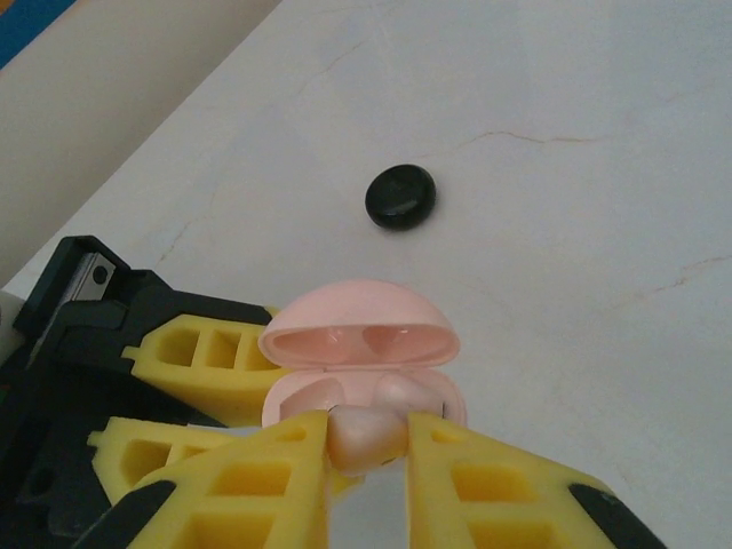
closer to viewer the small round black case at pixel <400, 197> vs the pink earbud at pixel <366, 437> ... The pink earbud.
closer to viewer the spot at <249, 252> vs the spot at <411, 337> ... The spot at <411, 337>.
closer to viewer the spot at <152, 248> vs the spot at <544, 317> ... The spot at <544, 317>.
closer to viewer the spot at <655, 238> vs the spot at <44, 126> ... The spot at <655, 238>.
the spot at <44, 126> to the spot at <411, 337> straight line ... 0.60 metres.
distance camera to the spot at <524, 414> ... 0.21 metres.
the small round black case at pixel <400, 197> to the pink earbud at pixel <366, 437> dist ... 0.23 metres.
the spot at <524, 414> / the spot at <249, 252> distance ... 0.24 metres.
